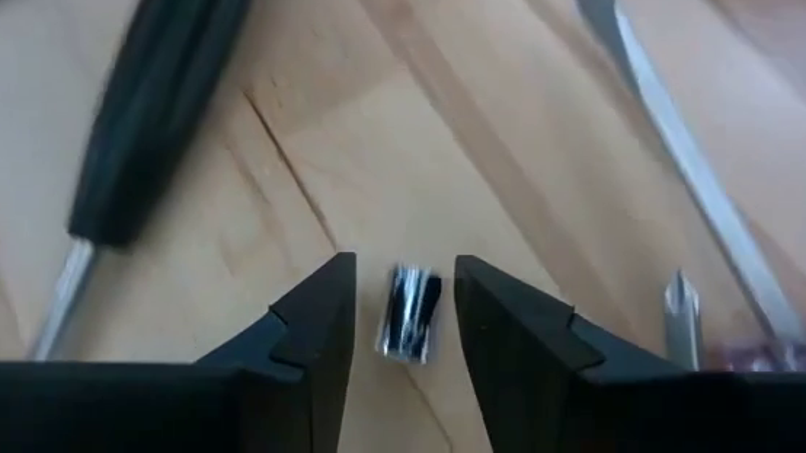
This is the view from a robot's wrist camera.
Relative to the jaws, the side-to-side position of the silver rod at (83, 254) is 9 cm to the left.
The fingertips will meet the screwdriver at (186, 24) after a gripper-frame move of 6 cm to the left, 6 cm up and 4 cm forward.
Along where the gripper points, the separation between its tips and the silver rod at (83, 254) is 2 cm.
